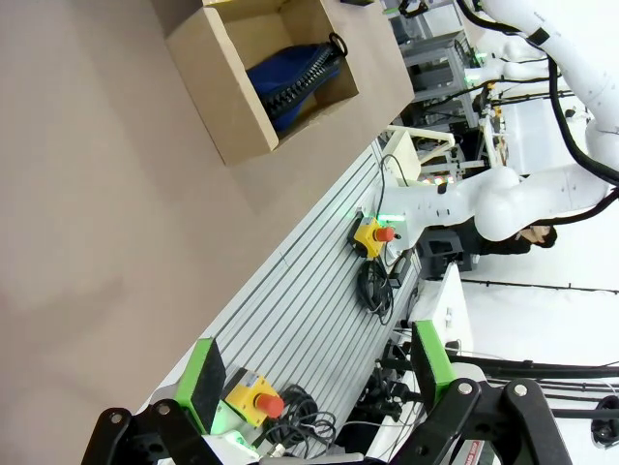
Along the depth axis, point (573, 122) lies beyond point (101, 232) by 1.85 metres.
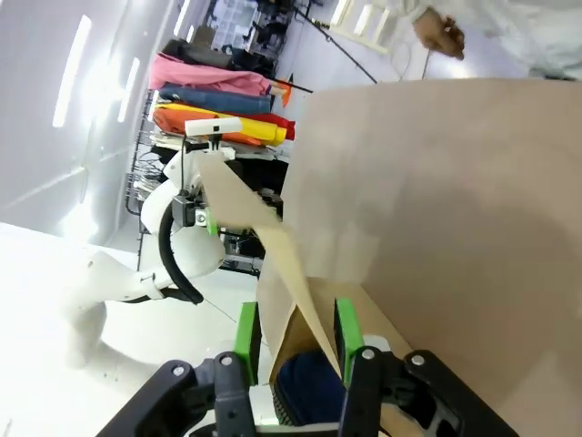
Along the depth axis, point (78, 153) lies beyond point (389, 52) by 1.16 metres.
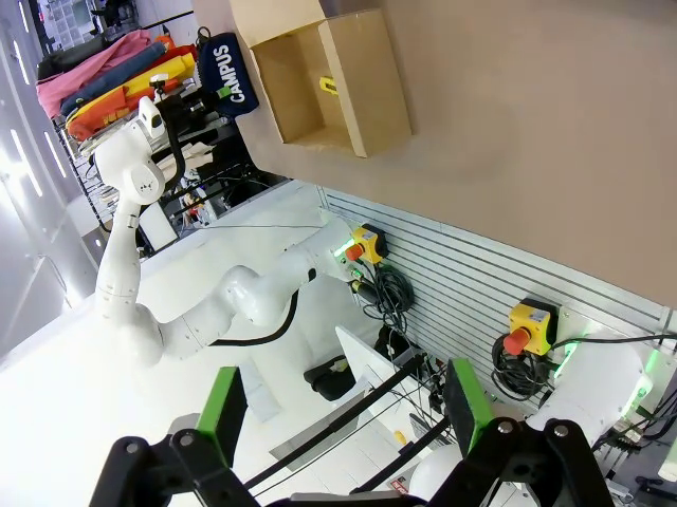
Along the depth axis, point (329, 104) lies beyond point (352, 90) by 0.20 metres.
